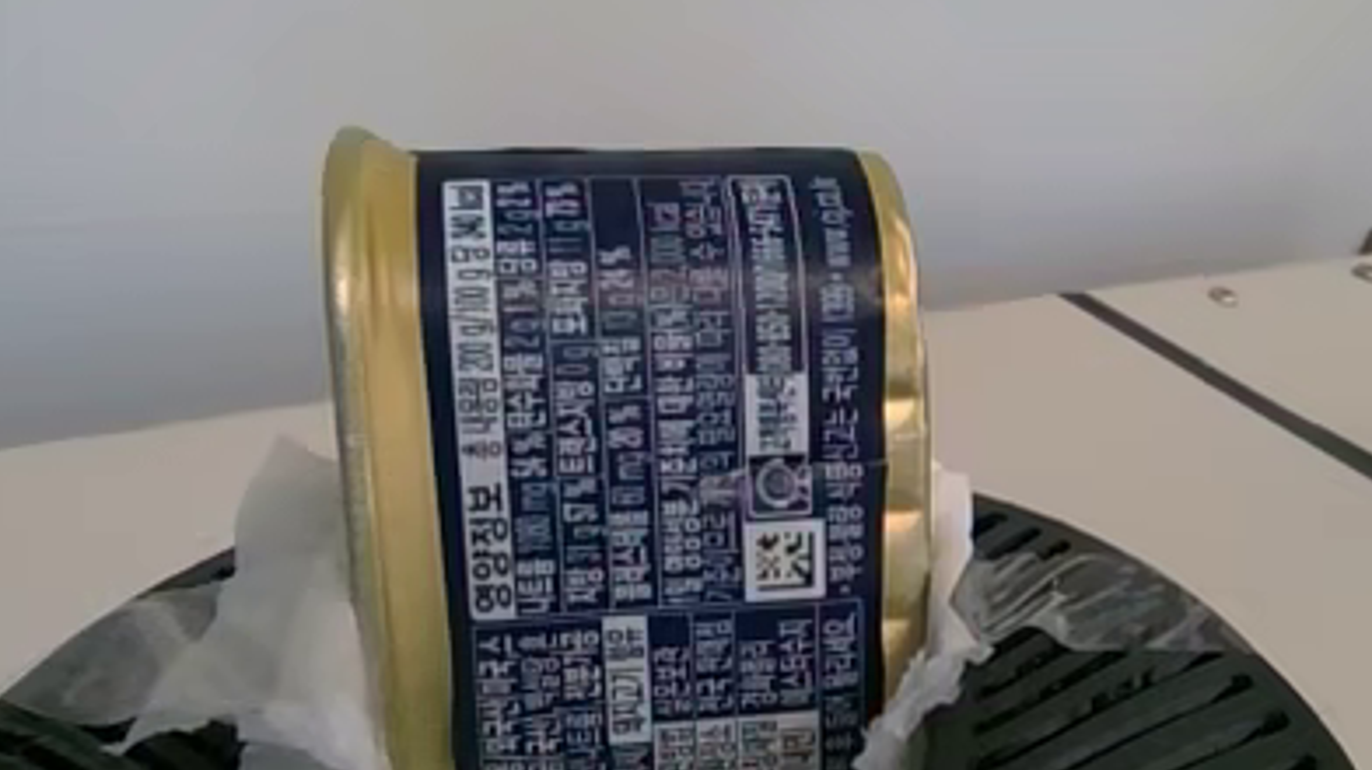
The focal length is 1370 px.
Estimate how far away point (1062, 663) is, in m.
0.104
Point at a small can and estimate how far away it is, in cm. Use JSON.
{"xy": [635, 372], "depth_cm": 10.4}
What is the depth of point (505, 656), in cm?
10.6
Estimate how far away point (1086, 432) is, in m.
0.464
